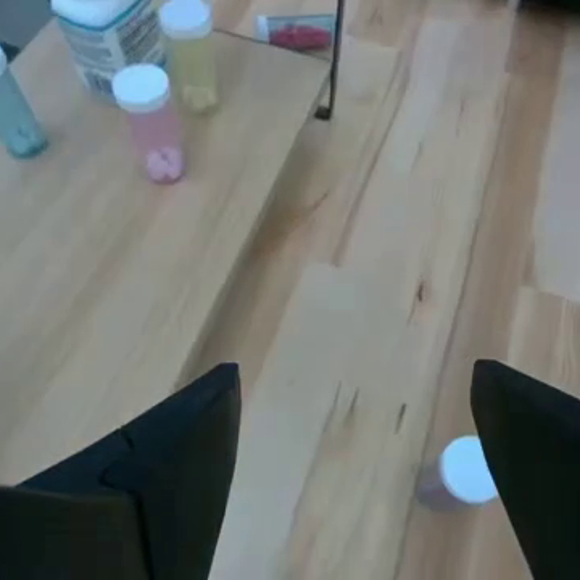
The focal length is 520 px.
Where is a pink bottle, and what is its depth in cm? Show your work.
Location: (139, 81)
Edge pixels: (133, 64), (172, 181)
Span in pixels = sqrt((172 - 133)^2 + (181 - 64)^2) = 123 px
Real span: about 6.3 cm
Distance from the camera = focal length * real span / span in pixels = 520 * 6.3 / 123 = 26.6 cm
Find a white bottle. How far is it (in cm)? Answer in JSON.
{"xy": [111, 26], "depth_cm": 27.8}
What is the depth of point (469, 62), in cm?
42.1
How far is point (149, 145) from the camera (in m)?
0.271
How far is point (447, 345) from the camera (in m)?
0.306
